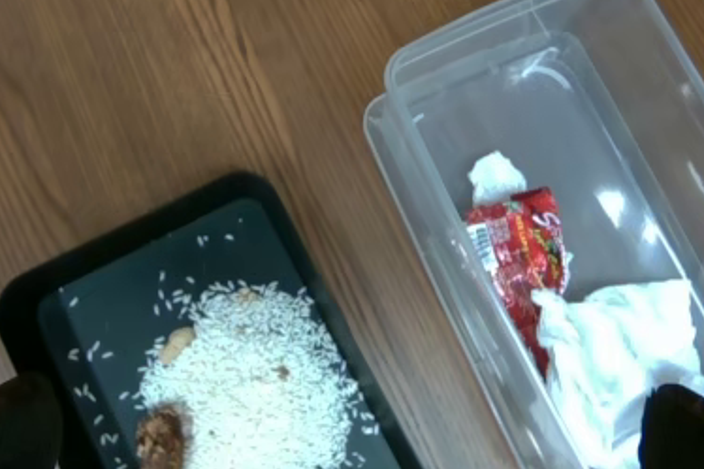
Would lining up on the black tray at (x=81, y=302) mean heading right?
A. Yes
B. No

B. No

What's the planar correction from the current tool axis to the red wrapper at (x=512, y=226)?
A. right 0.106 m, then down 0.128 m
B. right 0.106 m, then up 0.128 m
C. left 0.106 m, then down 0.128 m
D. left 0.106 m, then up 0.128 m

A. right 0.106 m, then down 0.128 m

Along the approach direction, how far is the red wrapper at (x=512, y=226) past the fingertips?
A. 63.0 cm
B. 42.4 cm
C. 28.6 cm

C. 28.6 cm

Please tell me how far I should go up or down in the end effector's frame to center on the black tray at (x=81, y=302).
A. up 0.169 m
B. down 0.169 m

B. down 0.169 m

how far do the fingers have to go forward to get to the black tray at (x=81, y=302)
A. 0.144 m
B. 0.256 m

B. 0.256 m

